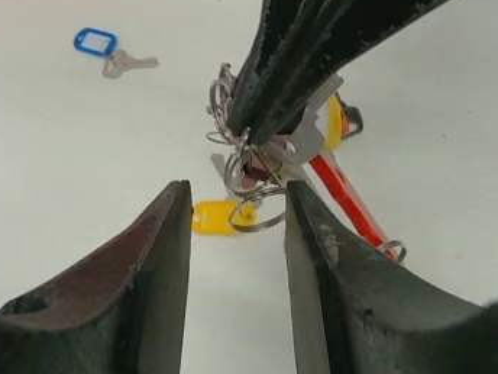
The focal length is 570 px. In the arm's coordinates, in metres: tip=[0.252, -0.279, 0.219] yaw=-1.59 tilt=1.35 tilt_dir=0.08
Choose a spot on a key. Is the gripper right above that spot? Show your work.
Key: at (117, 61)
Going straight down, the gripper lands at: (240, 195)
Error right in the image ≈ -0.196 m
Error up in the image ≈ 0.197 m
Image right, in the arm's axes = (cos(yaw), sin(yaw)) = (cos(-1.59), sin(-1.59)) = (-0.019, -1.000)
Image up, in the arm's axes = (-sin(yaw), cos(yaw)) = (1.000, -0.019)
Move = error right × image right + error up × image up = -0.196 × (-0.019, -1.000) + 0.197 × (1.000, -0.019) = (0.201, 0.192) m
New position = tip + move = (0.252, -0.279) + (0.201, 0.192) = (0.453, -0.087) m
Length of the move = √(0.201² + 0.192²) = 0.278 m
Lined up (within 0.02 m)? 0.278 ≥ 0.02, so no
